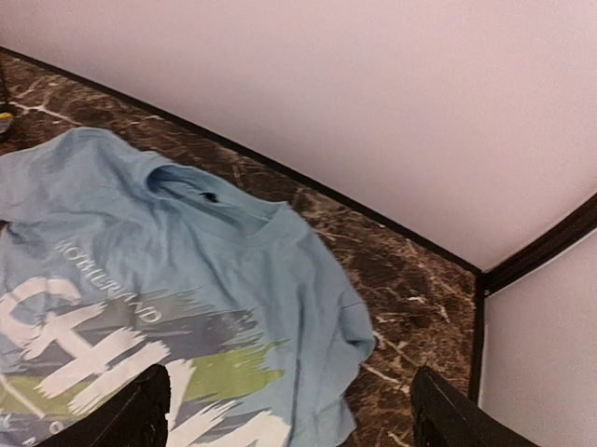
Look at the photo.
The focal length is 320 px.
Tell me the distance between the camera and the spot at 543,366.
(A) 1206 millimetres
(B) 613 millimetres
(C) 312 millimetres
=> (C) 312 millimetres
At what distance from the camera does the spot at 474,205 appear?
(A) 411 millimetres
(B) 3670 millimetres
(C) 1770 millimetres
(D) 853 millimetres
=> (A) 411 millimetres
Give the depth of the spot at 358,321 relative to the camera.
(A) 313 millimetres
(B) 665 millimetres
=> (A) 313 millimetres
